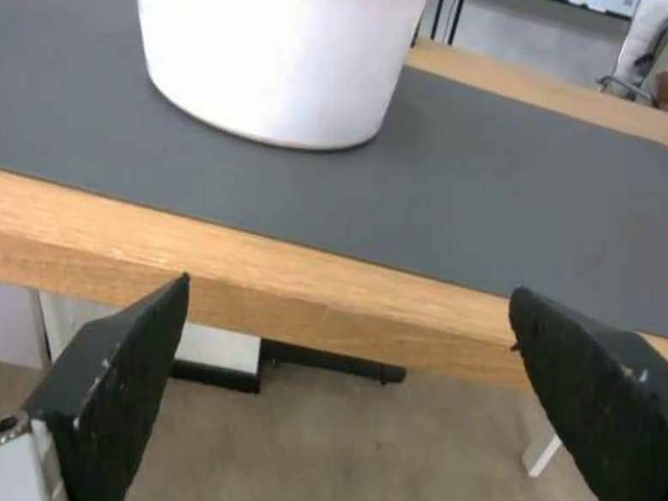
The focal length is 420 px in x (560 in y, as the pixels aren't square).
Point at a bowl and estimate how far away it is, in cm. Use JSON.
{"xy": [282, 59], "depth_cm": 25.0}
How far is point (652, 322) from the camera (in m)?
0.251
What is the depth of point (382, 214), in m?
0.261
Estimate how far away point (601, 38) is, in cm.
279.6
